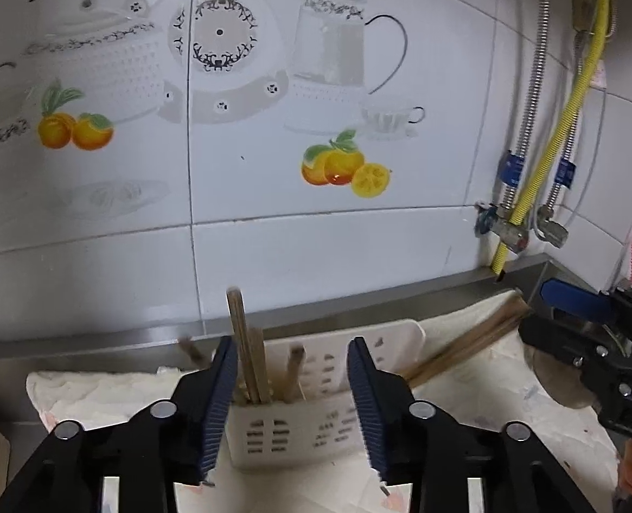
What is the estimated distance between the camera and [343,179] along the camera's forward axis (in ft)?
1.04

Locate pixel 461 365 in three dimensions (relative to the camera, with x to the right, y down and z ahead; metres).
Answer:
(0.225, 0.165, 0.457)

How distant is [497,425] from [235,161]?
17.70 inches

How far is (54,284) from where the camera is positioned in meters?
0.24

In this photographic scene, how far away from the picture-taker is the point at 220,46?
0.691 ft

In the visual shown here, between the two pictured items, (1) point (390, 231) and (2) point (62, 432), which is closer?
(2) point (62, 432)

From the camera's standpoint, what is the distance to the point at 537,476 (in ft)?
0.17

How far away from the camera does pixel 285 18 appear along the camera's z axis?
21.7cm

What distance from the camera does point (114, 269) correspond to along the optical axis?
0.872 ft

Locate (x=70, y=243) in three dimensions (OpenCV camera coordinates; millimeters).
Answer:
(-213, -12, 234)

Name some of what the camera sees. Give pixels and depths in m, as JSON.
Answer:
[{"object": "white slotted utensil holder", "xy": [294, 427], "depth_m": 0.253}]

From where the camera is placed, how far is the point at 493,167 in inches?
15.55

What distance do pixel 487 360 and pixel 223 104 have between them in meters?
0.51

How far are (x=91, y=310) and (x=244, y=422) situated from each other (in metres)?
0.19

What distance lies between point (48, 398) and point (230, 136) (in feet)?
1.05

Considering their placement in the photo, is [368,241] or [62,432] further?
[368,241]

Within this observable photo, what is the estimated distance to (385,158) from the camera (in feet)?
1.06

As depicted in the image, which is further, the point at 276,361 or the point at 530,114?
the point at 530,114
